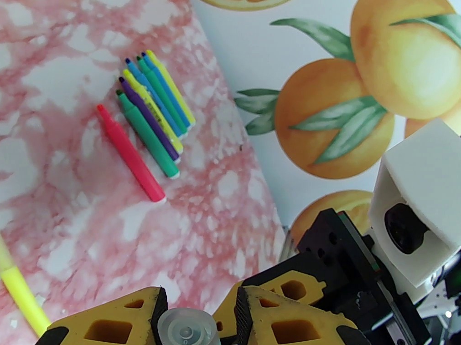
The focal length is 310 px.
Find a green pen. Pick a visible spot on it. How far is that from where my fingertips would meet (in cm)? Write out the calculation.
Where the fingertips would meet: pixel (184, 289), depth ~ 9.2 cm
Green pen: pixel (132, 114), depth ~ 32.6 cm
Forward = object depth - fingertip depth = 32.6 - 9.2 = 23.4 cm
Right of the fingertips ~ -6.7 cm
Down from the fingertips ~ -8.2 cm
Total distance = sqrt(forward**2 + right**2 + down**2) = sqrt(23.4**2 + (-6.7)**2 + (-8.2)**2) = 25.7 cm
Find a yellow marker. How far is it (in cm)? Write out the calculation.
Location: (158, 63)
Opposite edges: (149, 50), (194, 123)
Span in pixels = sqrt((194 - 149)**2 + (123 - 50)**2) = 86 px
True span ~ 11.8 cm
Depth = focal length * true span / span in pixels = 310 * 11.8 / 86 = 42.5 cm
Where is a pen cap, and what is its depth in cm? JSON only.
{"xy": [189, 335], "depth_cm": 7.2}
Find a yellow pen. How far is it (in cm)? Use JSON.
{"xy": [12, 279], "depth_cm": 15.9}
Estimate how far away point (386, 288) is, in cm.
11.5
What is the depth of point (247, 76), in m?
0.652
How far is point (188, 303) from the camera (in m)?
0.323
